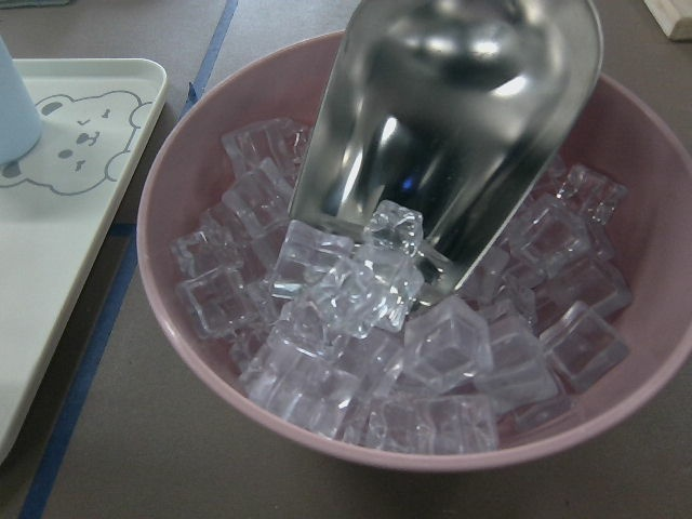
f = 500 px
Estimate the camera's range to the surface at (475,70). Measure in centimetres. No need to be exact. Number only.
19
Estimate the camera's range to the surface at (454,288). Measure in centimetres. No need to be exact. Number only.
20
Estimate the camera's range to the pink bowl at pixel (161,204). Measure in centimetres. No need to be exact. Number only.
19
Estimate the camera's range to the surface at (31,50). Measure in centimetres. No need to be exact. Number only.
42
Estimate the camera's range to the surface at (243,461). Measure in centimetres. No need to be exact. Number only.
22
